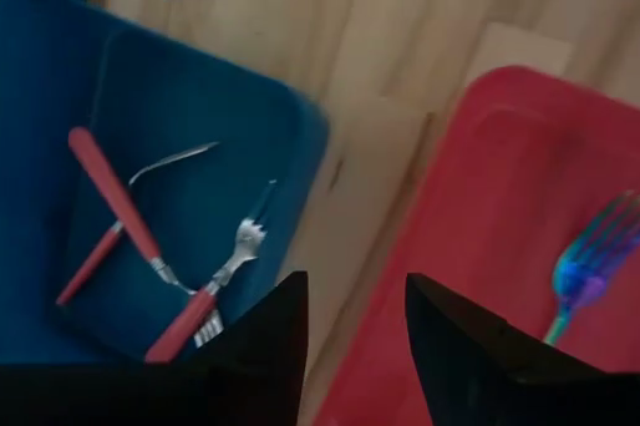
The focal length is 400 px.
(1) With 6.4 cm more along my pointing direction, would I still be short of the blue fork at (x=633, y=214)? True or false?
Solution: true
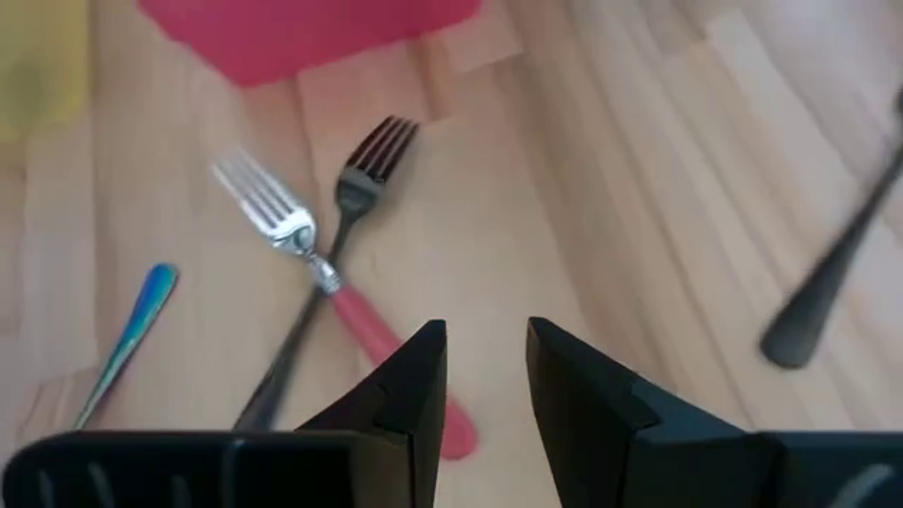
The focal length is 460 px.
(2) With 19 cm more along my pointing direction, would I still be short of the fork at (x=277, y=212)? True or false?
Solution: false
